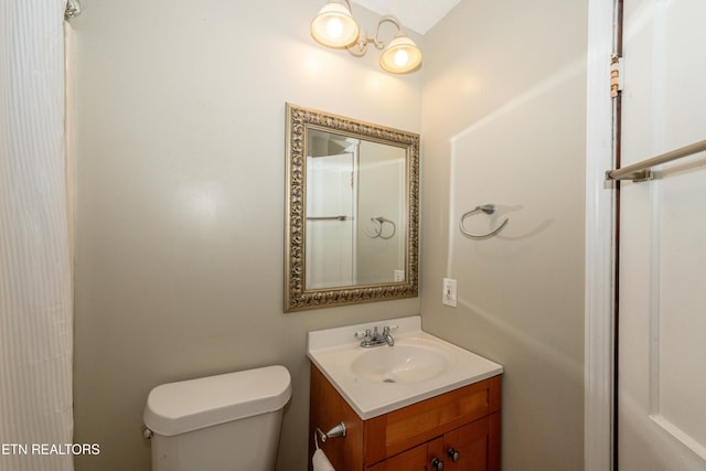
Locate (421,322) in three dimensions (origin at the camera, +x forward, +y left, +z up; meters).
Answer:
(1.50, -0.38, -0.48)

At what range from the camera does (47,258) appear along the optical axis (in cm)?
64

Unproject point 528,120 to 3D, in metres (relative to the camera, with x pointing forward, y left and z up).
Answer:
(0.99, -0.65, 0.42)

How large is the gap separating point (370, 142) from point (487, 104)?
0.54 meters

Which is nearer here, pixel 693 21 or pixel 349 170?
pixel 693 21

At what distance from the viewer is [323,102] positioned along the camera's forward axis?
126cm

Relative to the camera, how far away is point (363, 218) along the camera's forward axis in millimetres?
1366

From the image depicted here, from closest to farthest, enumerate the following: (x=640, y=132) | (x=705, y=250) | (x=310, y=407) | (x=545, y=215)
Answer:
(x=705, y=250) → (x=640, y=132) → (x=545, y=215) → (x=310, y=407)

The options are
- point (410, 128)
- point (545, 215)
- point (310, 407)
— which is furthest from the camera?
point (410, 128)

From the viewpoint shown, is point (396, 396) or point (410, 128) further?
point (410, 128)

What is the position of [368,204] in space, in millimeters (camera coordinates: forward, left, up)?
(1377, -82, 158)

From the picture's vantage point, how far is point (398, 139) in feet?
4.70

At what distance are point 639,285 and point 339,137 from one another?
3.85ft

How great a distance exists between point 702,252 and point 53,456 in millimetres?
1550

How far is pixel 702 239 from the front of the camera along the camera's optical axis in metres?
0.59

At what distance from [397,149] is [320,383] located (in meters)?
1.18

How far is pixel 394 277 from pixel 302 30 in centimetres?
125

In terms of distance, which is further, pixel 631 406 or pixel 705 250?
pixel 631 406

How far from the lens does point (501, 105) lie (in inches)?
42.9

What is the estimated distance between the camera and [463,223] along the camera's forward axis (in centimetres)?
125

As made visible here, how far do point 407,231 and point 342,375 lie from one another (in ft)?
2.58

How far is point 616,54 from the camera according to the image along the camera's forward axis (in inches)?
31.0

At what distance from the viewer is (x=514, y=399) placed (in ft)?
3.40
